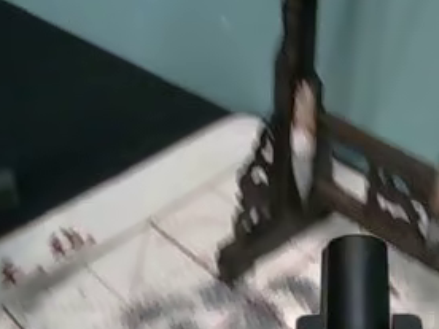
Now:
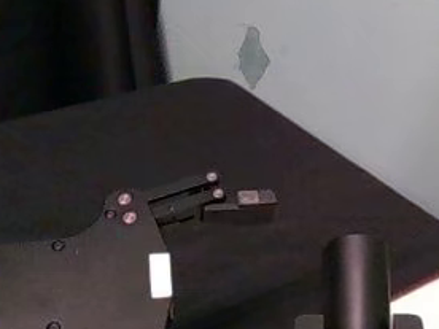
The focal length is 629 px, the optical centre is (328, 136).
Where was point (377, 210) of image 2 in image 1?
[137, 92]
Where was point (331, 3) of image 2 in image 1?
out of view
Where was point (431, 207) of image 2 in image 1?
[189, 84]
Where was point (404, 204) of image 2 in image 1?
[164, 84]
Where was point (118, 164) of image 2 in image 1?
out of view
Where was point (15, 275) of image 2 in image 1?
out of view
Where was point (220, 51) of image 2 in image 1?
out of view
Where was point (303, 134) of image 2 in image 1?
[64, 34]
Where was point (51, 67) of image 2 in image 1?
out of view
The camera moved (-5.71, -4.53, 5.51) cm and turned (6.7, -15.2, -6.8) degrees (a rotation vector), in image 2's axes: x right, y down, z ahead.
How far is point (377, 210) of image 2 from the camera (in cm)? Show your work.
In image 1: (137, 92)
Lens distortion: small
With the camera's turn undone = (137, 92) rotated by (-6.7, 15.2, 6.8) degrees = (311, 155)
Parallax in x = 311 - 377 = -66 px
Pixels from centre = 311 - 328 = -17 px
Depth = (focal length * move right - pixels from centre * move ahead) / parallax = (629 * (-5.71) - (-17) * 5.51) / (-66) = (-3591.59 - (-93.67)) / (-66) = -3497.92 / (-66) = 53.0 cm
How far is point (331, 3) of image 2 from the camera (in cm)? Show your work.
In image 1: out of view, so can't triangulate
Estimated depth: about 57.0 cm
